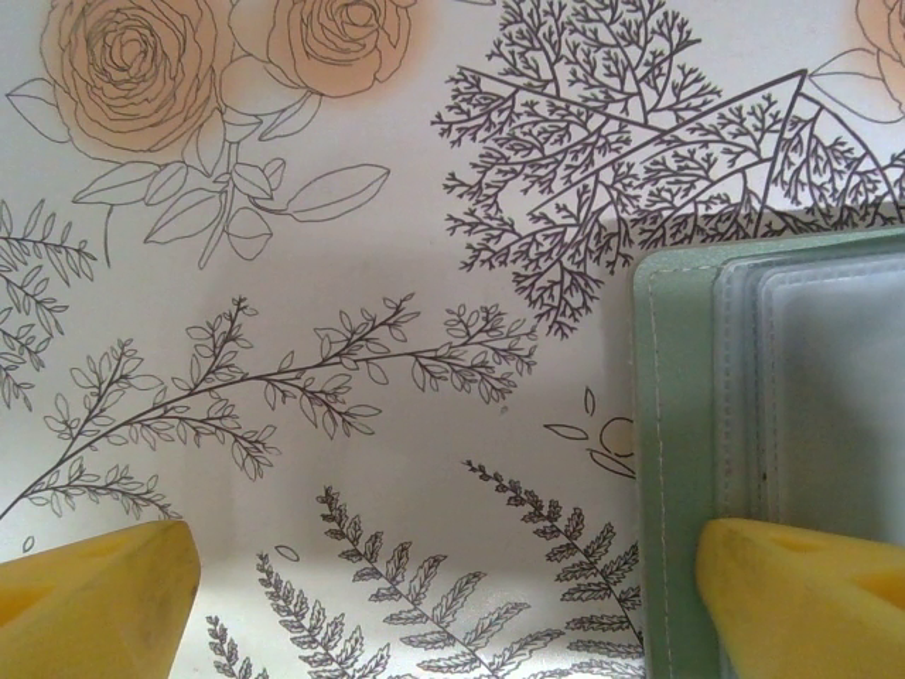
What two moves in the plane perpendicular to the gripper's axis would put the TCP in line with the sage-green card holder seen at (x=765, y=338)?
It's 0.049 metres to the right and 0.033 metres up.
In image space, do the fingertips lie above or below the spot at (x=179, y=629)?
The fingertips appear above the spot at (x=179, y=629) in the picture.
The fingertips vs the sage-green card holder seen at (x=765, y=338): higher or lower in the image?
In the image, the fingertips appear lower than the sage-green card holder seen at (x=765, y=338).
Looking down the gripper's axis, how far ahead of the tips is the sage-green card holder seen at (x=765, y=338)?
Something like 0.012 metres.
